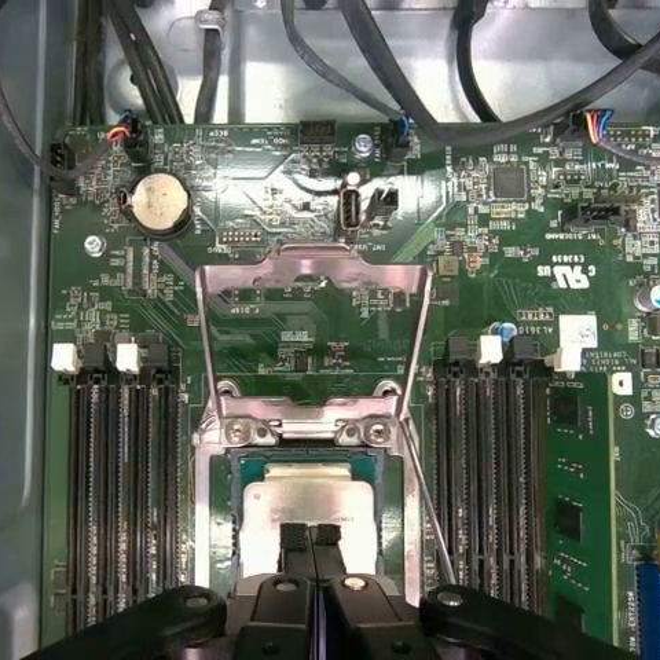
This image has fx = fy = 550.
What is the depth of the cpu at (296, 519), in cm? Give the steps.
Real size: about 4.3 cm
Edges: (240, 521), (374, 518)
Size in the image = sqrt((374 - 240)^2 + (521 - 518)^2) = 134 px
Depth = focal length * real size / size in the image = 550 * 4.3 / 134 = 17.6 cm
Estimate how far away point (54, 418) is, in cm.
18.6
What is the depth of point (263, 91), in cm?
20.9
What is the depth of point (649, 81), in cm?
20.2
